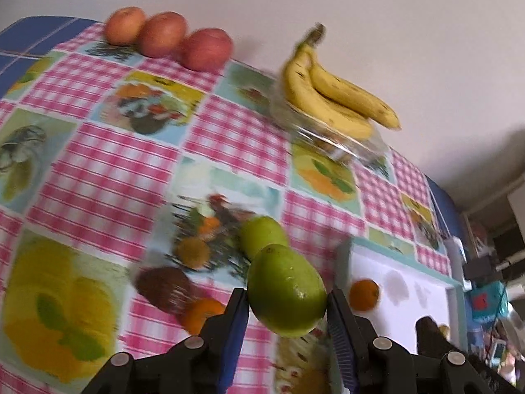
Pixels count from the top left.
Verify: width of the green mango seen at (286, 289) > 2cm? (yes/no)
yes

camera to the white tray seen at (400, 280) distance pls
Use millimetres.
Approximately 327mm.

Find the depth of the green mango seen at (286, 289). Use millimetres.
Roughly 104mm from the viewpoint.

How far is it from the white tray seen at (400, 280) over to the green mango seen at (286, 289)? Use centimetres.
Around 28.1cm.

